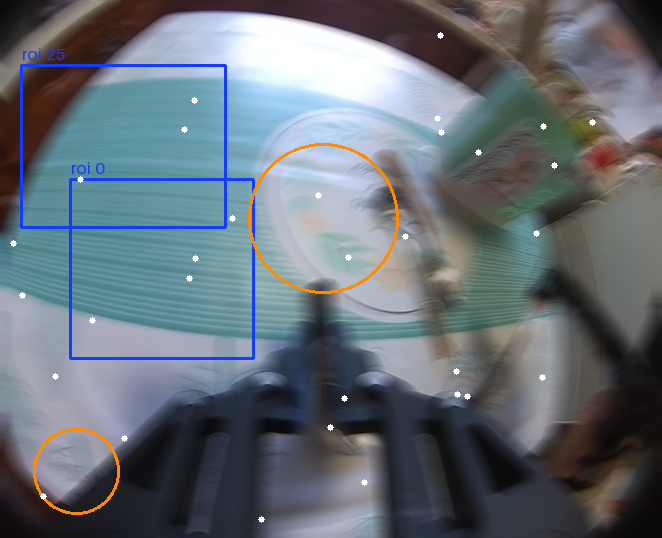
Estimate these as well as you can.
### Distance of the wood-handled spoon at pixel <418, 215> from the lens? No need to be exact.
About 19 cm.

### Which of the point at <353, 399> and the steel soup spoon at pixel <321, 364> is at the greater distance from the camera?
The steel soup spoon at pixel <321, 364>.

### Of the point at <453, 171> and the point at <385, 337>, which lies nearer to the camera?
It looks like the point at <385, 337> is nearer.

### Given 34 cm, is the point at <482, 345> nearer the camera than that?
yep

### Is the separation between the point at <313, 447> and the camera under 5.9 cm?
nope

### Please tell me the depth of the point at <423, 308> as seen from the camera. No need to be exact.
I'd say 18 cm.

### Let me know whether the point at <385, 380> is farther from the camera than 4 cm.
yep

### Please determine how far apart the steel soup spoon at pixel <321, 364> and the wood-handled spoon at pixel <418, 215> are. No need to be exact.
Estimated: 14 cm.

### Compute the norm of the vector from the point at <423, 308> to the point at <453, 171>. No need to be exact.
Estimated: 12 cm.

